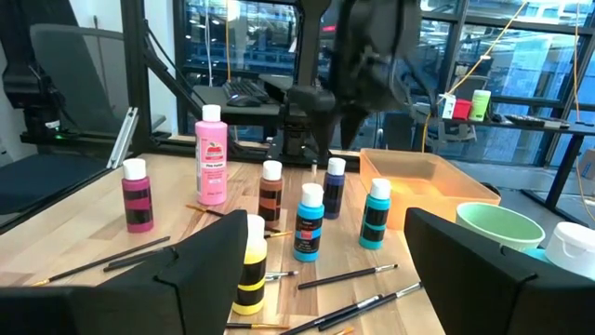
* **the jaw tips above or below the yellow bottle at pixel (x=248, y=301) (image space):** above
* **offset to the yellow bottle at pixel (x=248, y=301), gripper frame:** 3 in left, 7 in down, 5 in forward
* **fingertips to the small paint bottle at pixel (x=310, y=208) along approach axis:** 9 in
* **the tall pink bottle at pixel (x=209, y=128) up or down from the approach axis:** down
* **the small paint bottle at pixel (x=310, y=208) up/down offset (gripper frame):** 5 in down
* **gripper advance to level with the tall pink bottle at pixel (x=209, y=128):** 14 in
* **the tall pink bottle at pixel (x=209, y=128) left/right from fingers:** 6 in left
